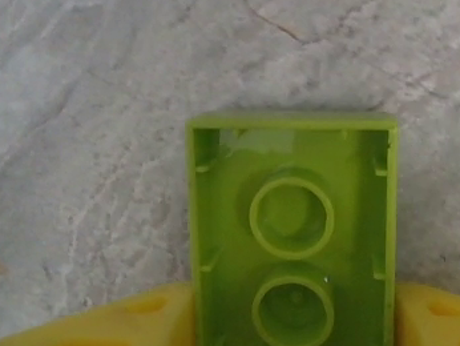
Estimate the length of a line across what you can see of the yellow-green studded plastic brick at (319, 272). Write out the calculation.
Actual size ≈ 3.2 cm
Edge pixels: (193, 272), (394, 272)
Size in the image = 394 − 193 = 201 px
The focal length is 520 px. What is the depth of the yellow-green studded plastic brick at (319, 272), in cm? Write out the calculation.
Distance = focal length × actual size / size in the image = 520 × 3.2 / 201 = 8.3 cm
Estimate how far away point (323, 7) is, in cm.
8.7
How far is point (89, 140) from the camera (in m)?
0.10
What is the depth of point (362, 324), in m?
0.09
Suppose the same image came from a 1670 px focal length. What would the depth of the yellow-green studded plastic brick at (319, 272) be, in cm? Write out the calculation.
Distance = focal length × actual size / size in the image = 1670 × 3.2 / 201 = 26.6 cm
